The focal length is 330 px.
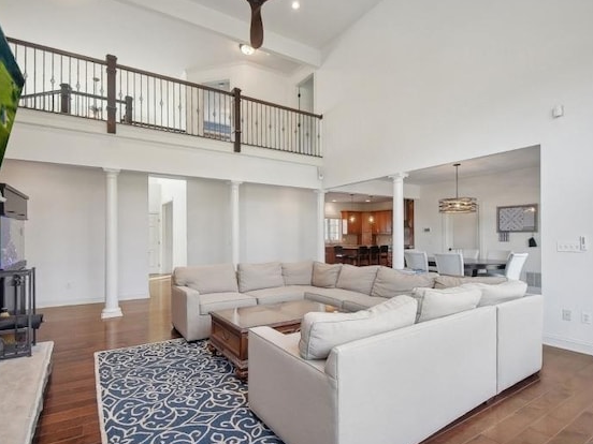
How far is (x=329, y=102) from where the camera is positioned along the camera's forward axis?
7389 millimetres

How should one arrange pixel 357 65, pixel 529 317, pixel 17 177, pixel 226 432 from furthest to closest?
1. pixel 357 65
2. pixel 17 177
3. pixel 529 317
4. pixel 226 432

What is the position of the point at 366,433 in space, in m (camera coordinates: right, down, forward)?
(0.35, 1.06, 1.65)

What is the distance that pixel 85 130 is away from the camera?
15.9 ft

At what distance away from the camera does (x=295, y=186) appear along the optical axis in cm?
723

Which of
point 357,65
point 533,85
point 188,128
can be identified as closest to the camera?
point 533,85

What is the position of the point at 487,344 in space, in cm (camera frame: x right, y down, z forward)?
(137, 89, 243)

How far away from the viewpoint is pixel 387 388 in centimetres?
174

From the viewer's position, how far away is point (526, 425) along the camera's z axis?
7.37 feet

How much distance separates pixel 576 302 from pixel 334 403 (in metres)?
3.60

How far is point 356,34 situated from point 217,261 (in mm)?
5716

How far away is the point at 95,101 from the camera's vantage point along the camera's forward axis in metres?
8.45

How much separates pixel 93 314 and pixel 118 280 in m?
1.17

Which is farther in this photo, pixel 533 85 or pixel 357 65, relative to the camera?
pixel 357 65

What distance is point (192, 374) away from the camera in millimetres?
2906

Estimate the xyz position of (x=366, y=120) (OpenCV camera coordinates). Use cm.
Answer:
(133, -194, 636)

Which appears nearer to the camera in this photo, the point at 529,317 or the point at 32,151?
the point at 529,317

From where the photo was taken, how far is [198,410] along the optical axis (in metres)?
2.32

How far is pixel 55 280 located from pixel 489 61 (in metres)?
7.65

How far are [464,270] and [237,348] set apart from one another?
4.27 meters

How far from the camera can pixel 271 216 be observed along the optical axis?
27.0 feet

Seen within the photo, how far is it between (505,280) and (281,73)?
24.7ft
